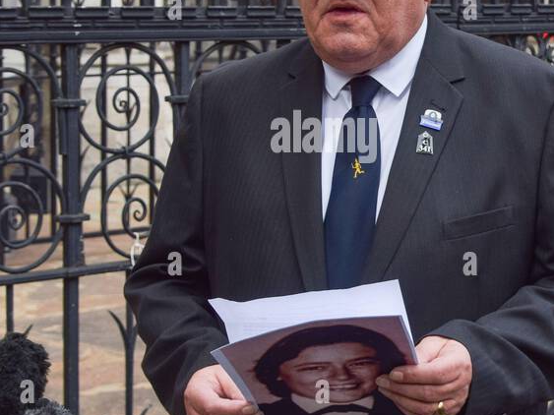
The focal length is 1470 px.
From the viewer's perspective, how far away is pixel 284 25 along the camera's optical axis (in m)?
4.66

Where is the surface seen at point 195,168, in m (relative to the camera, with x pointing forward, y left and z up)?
(2.79, 0.15, 0.07)

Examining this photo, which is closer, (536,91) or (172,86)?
(536,91)

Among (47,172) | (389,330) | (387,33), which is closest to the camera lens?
(389,330)

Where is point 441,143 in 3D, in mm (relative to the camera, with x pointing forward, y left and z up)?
(2613, -293, 115)

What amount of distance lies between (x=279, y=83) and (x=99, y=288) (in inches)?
252

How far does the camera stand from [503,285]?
263 centimetres

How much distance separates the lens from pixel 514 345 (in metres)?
2.46

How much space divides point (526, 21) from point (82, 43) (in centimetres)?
193

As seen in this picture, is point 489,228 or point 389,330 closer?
point 389,330

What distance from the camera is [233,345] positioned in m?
2.21

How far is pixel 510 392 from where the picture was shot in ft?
7.97

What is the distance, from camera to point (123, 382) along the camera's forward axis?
6995mm

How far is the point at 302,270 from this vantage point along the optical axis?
260cm

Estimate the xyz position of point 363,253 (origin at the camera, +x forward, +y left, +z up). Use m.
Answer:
(2.61, -0.15, -0.08)

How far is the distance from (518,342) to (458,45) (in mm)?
613

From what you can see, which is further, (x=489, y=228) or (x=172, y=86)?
(x=172, y=86)

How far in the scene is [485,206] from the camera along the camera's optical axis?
2.61 meters

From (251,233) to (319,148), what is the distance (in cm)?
20

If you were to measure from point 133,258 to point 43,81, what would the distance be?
607cm

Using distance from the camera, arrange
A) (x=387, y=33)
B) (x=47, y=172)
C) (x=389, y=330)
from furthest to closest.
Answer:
(x=47, y=172) → (x=387, y=33) → (x=389, y=330)

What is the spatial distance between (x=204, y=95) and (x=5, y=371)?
978 mm

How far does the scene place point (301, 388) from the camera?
7.57 ft
